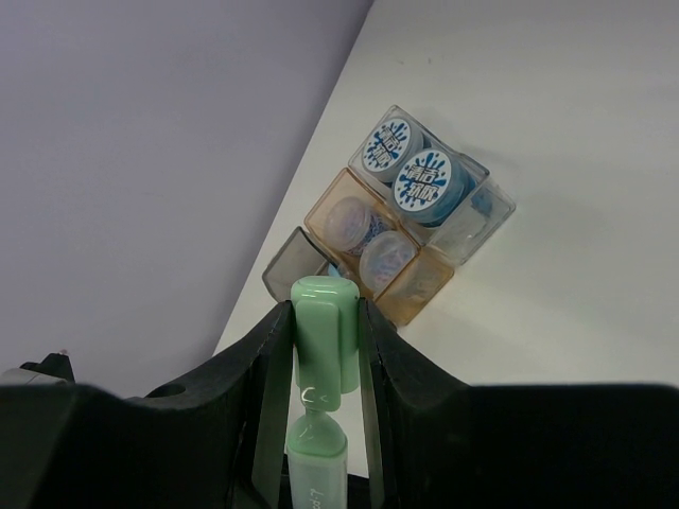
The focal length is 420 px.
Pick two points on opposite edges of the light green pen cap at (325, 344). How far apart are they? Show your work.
Actual size ≈ 4.9 cm
Edges: (325, 276), (325, 410)
Apparent size = 410 - 276 = 134 px
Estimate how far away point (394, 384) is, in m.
0.08
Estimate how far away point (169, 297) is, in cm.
60.7
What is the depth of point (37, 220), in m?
0.49
